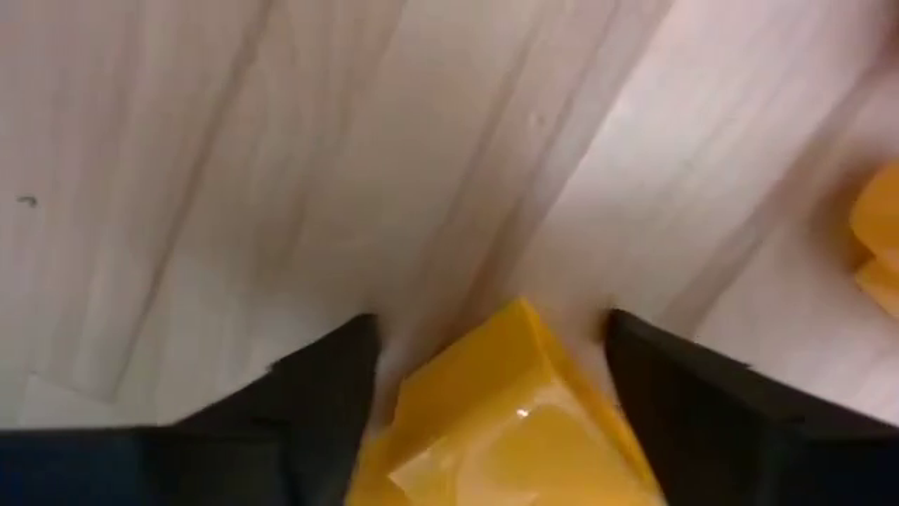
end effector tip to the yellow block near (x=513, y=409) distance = 3.0 cm
